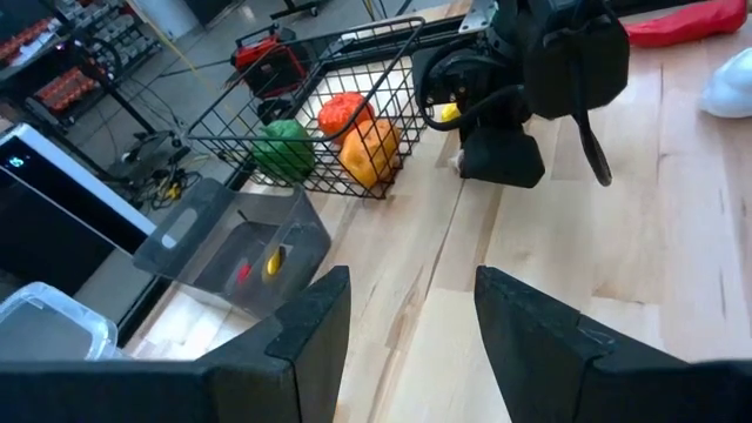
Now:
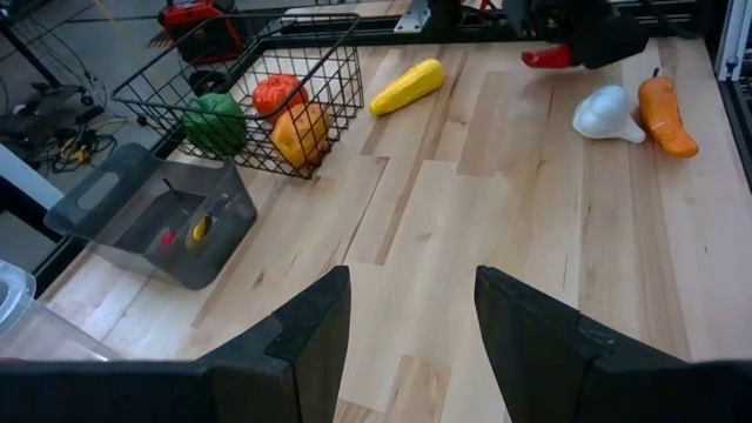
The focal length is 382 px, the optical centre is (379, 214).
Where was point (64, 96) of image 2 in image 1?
[158, 142]
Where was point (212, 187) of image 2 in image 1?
[284, 215]
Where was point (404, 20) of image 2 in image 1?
[469, 19]
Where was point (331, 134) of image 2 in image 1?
[402, 148]
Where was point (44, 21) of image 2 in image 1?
[141, 79]
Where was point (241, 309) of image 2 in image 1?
hidden
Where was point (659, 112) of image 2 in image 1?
out of view
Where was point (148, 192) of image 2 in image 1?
[225, 225]
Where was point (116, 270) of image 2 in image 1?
[199, 306]
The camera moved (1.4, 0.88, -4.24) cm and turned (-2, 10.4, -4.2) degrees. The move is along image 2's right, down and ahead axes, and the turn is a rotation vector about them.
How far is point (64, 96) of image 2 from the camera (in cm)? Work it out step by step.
Match in image 1: (158, 142)
Lens distortion: small
Without the rotation = (158, 142) rotated by (2, -10.4, 4.2) degrees = (58, 96)
Parallax in x = 58 − 64 = -6 px, too small to triangulate
Estimated depth ≈ 271.2 cm
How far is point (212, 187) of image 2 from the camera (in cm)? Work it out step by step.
Match in image 1: (284, 215)
Lens distortion: small
Without the rotation = (284, 215) rotated by (2, -10.4, 4.2) degrees = (207, 191)
Parallax in x = 207 − 212 = -5 px, too small to triangulate
Estimated depth ≈ 48.9 cm
